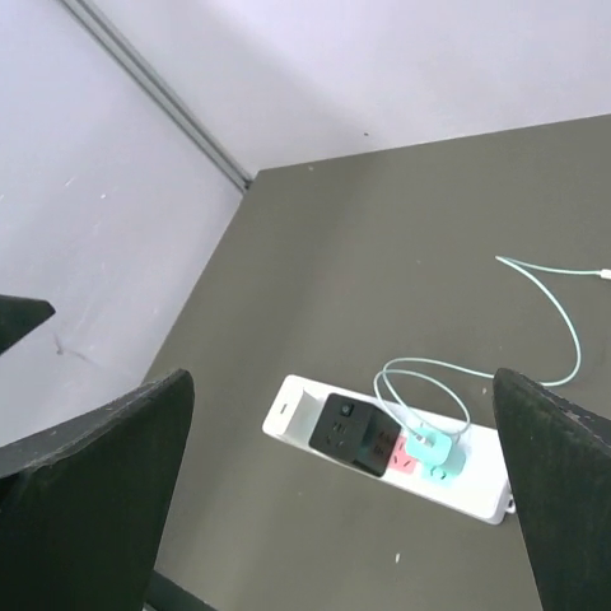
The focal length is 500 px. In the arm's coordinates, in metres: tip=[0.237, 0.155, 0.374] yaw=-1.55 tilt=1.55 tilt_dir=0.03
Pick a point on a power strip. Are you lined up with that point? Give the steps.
Power strip: at (477, 493)
Where the gripper would land if lowered straight down: (565, 583)
Gap right in the picture ≈ -0.052 m
Gap up in the picture ≈ 0.072 m
Picture right, in the arm's axes = (cos(yaw), sin(yaw)) = (cos(-1.55), sin(-1.55)) = (0.021, -1.000)
Picture up, in the arm's axes = (-sin(yaw), cos(yaw)) = (1.000, 0.021)
Move = gap right × picture right + gap up × picture up = -0.052 × (0.021, -1.000) + 0.072 × (1.000, 0.021) = (0.071, 0.054) m
Goal = tip + move = (0.237, 0.155) + (0.071, 0.054) = (0.308, 0.209) m
Distance to move = √(0.071² + 0.054²) = 0.089 m
Lined up (within 0.02 m)? 0.089 ≥ 0.02, so no
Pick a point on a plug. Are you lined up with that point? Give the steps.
Plug: at (357, 433)
Where the gripper would land if lowered straight down: (565, 583)
Gap right in the picture ≈ -0.141 m
Gap up in the picture ≈ 0.125 m
Picture right, in the arm's axes = (cos(yaw), sin(yaw)) = (cos(-1.55), sin(-1.55)) = (0.021, -1.000)
Picture up, in the arm's axes = (-sin(yaw), cos(yaw)) = (1.000, 0.021)
Move = gap right × picture right + gap up × picture up = -0.141 × (0.021, -1.000) + 0.125 × (1.000, 0.021) = (0.122, 0.144) m
Goal = tip + move = (0.237, 0.155) + (0.122, 0.144) = (0.359, 0.299) m
Distance to move = √(0.122² + 0.144²) = 0.189 m
Lined up (within 0.02 m)? 0.189 ≥ 0.02, so no
